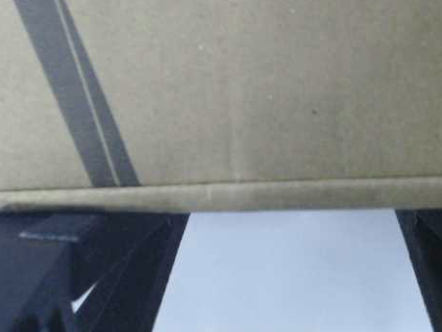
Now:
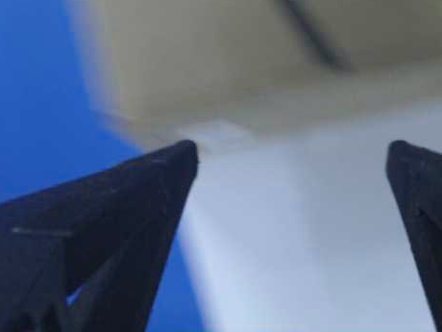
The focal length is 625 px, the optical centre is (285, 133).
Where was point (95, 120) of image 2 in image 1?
out of view
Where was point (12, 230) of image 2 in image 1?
on the gripper
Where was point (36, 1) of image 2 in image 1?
out of view
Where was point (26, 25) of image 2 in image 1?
out of view
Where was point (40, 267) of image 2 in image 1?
on the gripper
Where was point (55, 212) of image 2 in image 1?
on the gripper
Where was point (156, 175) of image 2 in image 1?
on the gripper
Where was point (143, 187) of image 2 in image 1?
on the gripper
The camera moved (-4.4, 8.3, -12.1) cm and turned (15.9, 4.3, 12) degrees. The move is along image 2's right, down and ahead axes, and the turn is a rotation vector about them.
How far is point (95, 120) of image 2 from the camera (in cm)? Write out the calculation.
In image 1: out of view, so can't triangulate
Depth by eye ≈ 34.7 cm
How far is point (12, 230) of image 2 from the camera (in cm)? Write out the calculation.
In image 1: it moves with the camera, so can't triangulate
Depth by eye ≈ 9.0 cm
